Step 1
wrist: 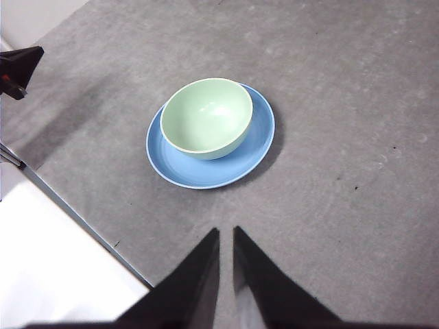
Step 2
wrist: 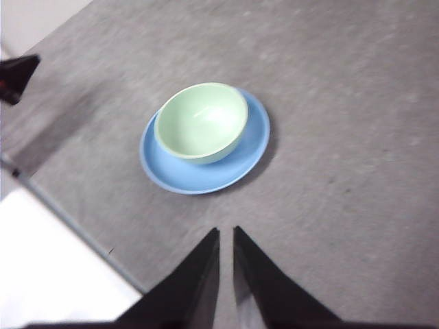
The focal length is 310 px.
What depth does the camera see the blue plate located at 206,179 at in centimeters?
45.2

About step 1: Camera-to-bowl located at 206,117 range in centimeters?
49.2

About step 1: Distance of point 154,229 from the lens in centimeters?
43.0

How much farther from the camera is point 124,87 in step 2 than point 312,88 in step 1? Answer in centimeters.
10.1

